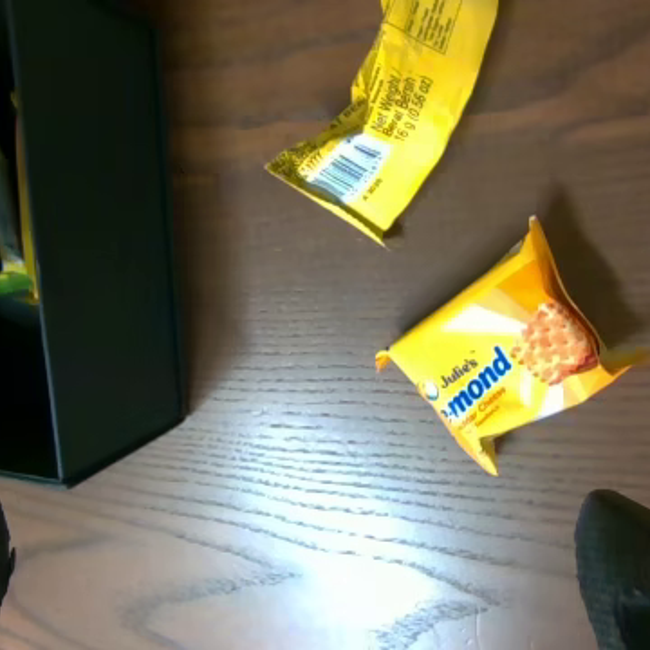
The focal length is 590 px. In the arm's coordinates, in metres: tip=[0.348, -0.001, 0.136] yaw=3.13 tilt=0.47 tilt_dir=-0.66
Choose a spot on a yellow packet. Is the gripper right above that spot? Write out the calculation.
Yellow packet: pixel (358, 168)
Going straight down, the gripper lands at: (415, 371)
Gap right in the image ≈ -0.020 m
Gap up in the image ≈ 0.070 m
Image right, in the arm's axes = (cos(yaw), sin(yaw)) = (cos(3.13), sin(3.13)) = (-1.000, 0.012)
Image up, in the arm's axes = (-sin(yaw), cos(yaw)) = (-0.012, -1.000)
Move = gap right · image right + gap up · image up = -0.020 · (-1.000, 0.012) + 0.070 · (-0.012, -1.000) = (0.019, -0.070) m
New position = tip + move = (0.348, -0.001) + (0.019, -0.070) = (0.367, -0.071) m
Length of the move = √(0.019² + (-0.070)²) = 0.073 m
Lined up (within 0.02 m)? 0.073 ≥ 0.02, so no
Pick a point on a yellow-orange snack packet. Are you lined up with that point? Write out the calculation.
Yellow-orange snack packet: pixel (502, 360)
Going straight down, the gripper lands at: (415, 371)
Gap right in the image ≈ 0.029 m
Gap up in the image ≈ 0.007 m
Image right, in the arm's axes = (cos(yaw), sin(yaw)) = (cos(3.13), sin(3.13)) = (-1.000, 0.012)
Image up, in the arm's axes = (-sin(yaw), cos(yaw)) = (-0.012, -1.000)
Move = gap right · image right + gap up · image up = 0.029 · (-1.000, 0.012) + 0.007 · (-0.012, -1.000) = (-0.029, -0.007) m
New position = tip + move = (0.348, -0.001) + (-0.029, -0.007) = (0.319, -0.008) m
Length of the move = √((-0.029)² + (-0.007)²) = 0.030 m
Lined up (within 0.02 m)? 0.030 ≥ 0.02, so no
